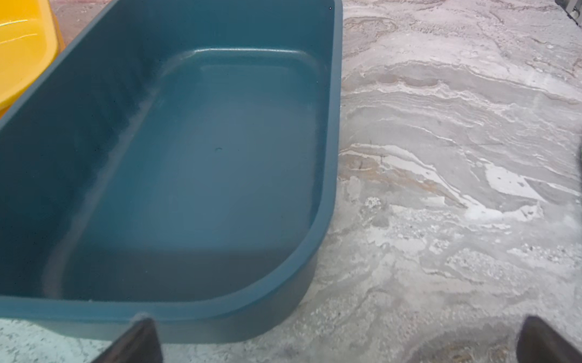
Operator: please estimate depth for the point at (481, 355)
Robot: around 6.6 inches
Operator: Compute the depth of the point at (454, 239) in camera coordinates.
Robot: around 7.9 inches
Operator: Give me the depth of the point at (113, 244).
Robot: around 8.7 inches
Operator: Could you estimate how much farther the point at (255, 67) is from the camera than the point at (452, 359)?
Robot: around 5.2 inches
